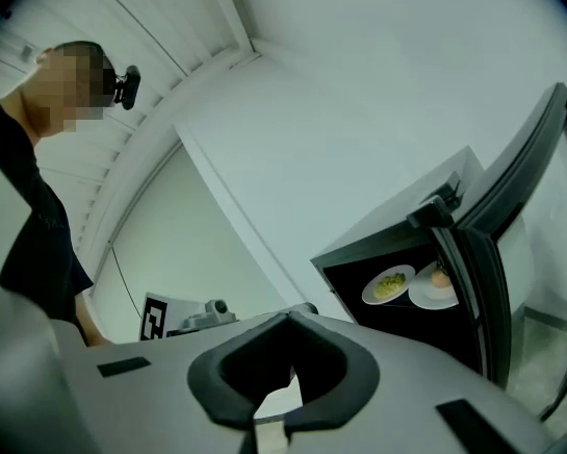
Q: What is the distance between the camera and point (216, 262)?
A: Approximately 106.7 cm.
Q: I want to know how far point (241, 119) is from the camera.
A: Approximately 101.1 cm.
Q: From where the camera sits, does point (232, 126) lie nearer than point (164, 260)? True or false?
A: True.
